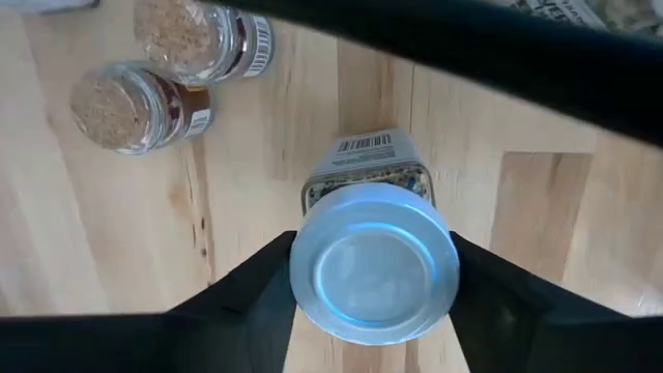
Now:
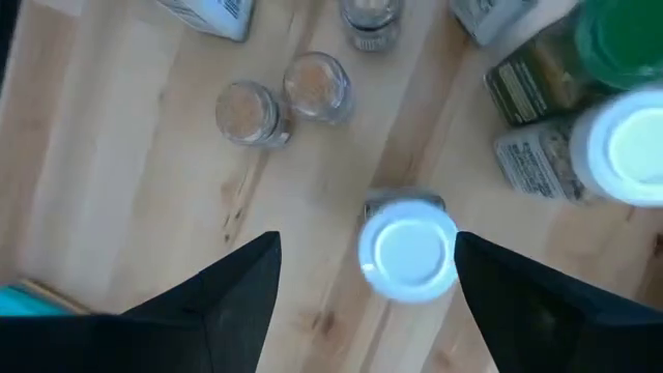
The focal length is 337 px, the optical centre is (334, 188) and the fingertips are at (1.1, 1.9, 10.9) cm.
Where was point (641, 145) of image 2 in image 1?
out of view
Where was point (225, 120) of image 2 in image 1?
[95, 133]
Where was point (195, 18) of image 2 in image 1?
out of view
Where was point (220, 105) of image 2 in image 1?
[78, 114]
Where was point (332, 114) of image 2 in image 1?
[237, 62]
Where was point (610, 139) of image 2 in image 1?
out of view
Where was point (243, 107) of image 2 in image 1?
[107, 105]
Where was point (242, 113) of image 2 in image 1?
[110, 114]
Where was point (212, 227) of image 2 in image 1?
[183, 245]
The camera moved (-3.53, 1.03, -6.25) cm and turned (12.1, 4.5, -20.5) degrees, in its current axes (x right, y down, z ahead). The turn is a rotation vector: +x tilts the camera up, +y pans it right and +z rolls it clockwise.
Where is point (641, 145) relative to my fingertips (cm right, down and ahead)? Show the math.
Match in image 1: out of view, so can't triangulate
Depth ≈ 13.1 cm
Right of the camera ≈ 12.1 cm
Down from the camera ≈ -1.7 cm
From the fingertips = (right, down, depth) − fingertips = (12.1, -1.7, 13.1) − (1.1, 1.9, 10.9) = (11.0, -3.6, 2.2) cm
Between the fingers? no
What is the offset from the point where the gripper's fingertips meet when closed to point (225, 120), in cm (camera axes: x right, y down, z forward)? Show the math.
Match in image 1: (95, 133)
Lens distortion: small
Corrected for the turn = (95, 133) rotated by (-12.1, -4.5, 20.5) degrees = (87, 116)
Parallax in x = 87 − 225 = -138 px
Pixels from centre = 87 − 334 = -247 px
Depth = (focal length × move right − pixels from centre × move ahead) ÷ parallax = (337 × (-3.53) − (-247) × (-6.25)) ÷ (-138) = (-1189.61 − 1543.75) ÷ (-138) = -2733.36 ÷ (-138) = 19.8 cm
Right of the camera = (x − centre x) × depth ÷ focal length = (225 − 334) × 19.8 ÷ 337 = -6.4 cm
Down from the camera = (y − centre y) × depth ÷ focal length = (120 − 188) × 19.8 ÷ 337 = -4.0 cm
From the fingertips = (right, down, depth) − fingertips = (-6.4, -4.0, 19.8) − (1.1, 1.9, 10.9) = (-7.5, -5.9, 8.9) cm
Between the fingers? no
